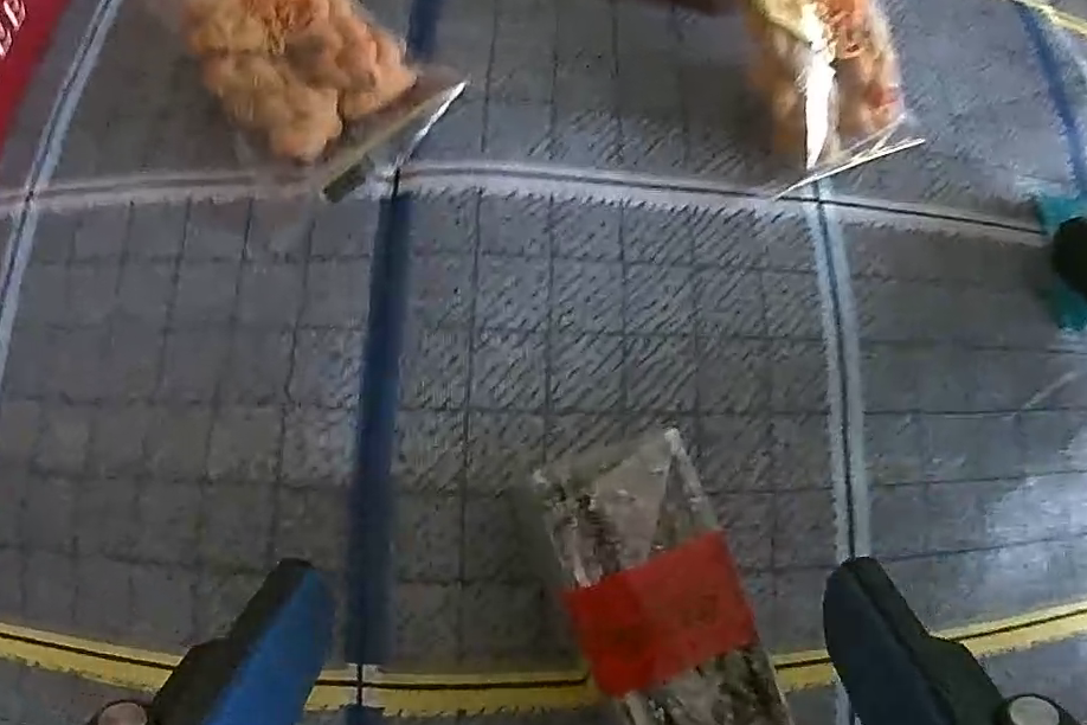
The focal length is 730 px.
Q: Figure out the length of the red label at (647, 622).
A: Around 2.7 centimetres
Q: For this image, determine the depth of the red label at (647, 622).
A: Around 10.6 centimetres
